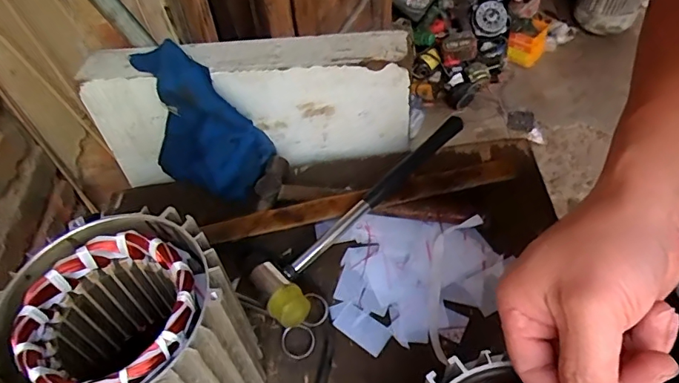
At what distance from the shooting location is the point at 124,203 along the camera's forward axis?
50.8 centimetres

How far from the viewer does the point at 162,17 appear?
638 mm

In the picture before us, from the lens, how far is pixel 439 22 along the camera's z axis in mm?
1422

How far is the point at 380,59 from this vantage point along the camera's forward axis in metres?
0.48

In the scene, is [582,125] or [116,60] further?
[582,125]

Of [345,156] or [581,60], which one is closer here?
[345,156]

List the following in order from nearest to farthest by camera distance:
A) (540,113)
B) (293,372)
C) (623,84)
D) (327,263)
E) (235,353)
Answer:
1. (235,353)
2. (293,372)
3. (327,263)
4. (623,84)
5. (540,113)

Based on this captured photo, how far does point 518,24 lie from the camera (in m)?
1.38

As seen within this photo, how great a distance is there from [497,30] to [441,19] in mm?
162

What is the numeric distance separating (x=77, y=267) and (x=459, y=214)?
1.083 ft

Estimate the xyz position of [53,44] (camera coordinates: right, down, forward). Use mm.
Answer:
(-302, -155, 514)

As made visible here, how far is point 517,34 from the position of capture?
4.603 feet

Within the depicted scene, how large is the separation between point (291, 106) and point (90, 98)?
7.79 inches

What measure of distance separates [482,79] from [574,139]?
311mm

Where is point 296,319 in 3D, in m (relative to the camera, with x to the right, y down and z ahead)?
(-0.036, 0.109, 0.413)

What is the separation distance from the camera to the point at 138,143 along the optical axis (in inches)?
20.98

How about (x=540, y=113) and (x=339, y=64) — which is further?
(x=540, y=113)

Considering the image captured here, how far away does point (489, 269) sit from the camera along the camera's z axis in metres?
0.45

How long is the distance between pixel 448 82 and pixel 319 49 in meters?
1.02

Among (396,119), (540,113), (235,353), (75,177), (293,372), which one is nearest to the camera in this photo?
(235,353)

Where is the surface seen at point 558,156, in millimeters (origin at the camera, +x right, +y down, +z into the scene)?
(607, -96, 1347)

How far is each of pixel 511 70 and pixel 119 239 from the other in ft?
4.47

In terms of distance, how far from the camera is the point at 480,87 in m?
1.42
